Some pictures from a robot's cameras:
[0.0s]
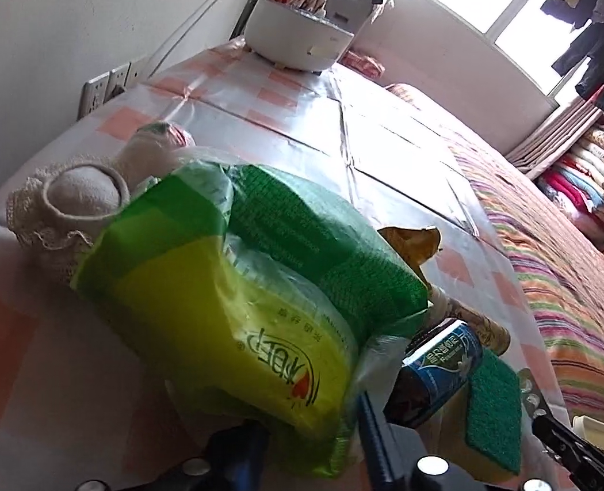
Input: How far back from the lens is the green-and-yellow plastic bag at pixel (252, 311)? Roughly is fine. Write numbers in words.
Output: Four inches.
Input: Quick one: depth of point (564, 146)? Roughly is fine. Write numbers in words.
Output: Eighty-eight inches.
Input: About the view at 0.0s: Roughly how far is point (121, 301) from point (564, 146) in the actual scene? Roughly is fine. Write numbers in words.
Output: One hundred twenty-six inches.
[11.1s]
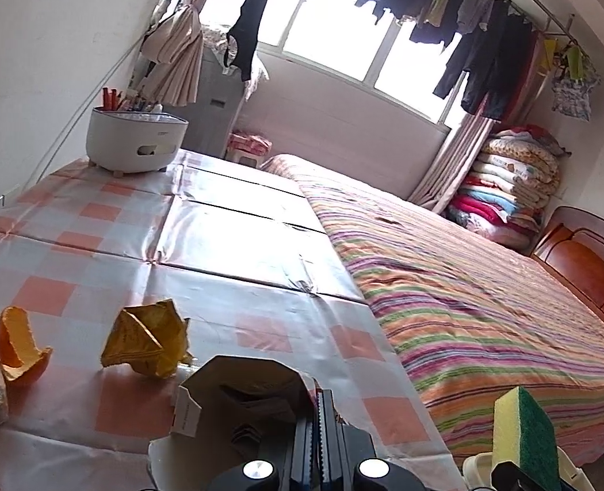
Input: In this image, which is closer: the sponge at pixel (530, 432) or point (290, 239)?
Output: The sponge at pixel (530, 432).
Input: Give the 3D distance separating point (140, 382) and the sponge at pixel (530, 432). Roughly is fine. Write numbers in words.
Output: Eleven inches.
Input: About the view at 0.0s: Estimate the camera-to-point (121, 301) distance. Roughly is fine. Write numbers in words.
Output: Three inches.
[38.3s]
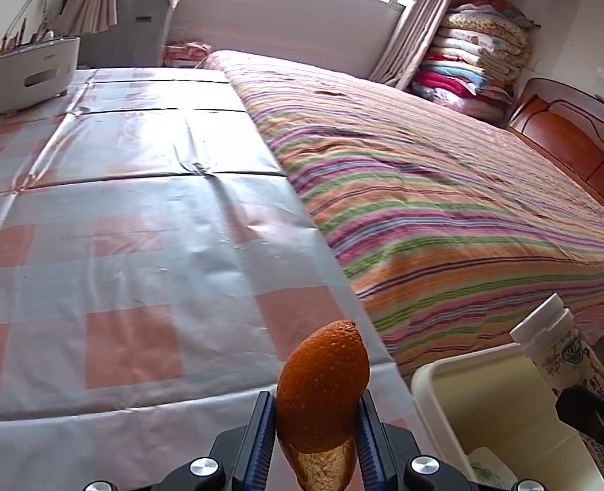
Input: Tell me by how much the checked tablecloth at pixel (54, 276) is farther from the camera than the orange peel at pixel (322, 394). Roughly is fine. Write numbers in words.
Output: Four inches.
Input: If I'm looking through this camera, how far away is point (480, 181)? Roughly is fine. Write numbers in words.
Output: Twenty-four inches.
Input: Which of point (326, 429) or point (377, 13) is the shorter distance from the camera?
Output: Point (326, 429).
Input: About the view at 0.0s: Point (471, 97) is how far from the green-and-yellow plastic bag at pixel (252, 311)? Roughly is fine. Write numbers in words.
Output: One hundred eighteen inches.
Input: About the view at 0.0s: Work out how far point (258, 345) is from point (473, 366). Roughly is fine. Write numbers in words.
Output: Six inches.
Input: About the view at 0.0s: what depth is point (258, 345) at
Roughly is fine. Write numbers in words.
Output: Four inches.
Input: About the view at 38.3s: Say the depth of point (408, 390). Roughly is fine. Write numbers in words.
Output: Eight inches.
